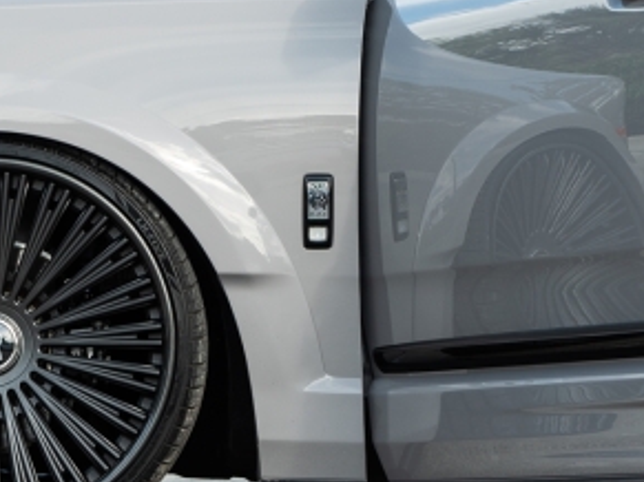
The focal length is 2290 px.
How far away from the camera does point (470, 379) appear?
4989mm

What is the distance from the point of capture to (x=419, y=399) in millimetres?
5010

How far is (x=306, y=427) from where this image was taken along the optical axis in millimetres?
5085

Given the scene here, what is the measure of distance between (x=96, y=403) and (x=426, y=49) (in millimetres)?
1068

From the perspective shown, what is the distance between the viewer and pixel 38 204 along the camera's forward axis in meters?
5.14

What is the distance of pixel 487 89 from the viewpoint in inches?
194

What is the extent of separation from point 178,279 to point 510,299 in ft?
2.41

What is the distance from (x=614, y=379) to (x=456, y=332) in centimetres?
36

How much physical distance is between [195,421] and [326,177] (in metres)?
0.63

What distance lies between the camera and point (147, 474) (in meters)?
5.09

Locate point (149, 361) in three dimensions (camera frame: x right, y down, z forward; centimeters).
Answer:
(-39, 27, 513)

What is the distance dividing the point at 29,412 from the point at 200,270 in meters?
0.50

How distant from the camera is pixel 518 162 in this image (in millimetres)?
4893

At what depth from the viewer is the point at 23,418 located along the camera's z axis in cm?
509

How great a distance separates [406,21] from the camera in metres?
5.05

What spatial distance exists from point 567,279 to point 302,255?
1.97 feet

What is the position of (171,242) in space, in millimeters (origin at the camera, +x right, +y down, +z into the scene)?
(-333, 3, 5061)

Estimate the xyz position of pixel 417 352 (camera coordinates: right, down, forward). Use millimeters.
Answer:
(207, 243, 5022)
